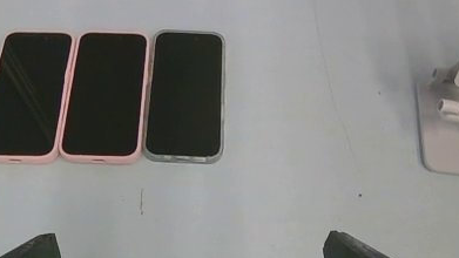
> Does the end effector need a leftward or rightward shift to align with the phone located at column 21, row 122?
The phone located at column 21, row 122? left.
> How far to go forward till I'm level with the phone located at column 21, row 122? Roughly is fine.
The phone located at column 21, row 122 is 24 cm ahead.
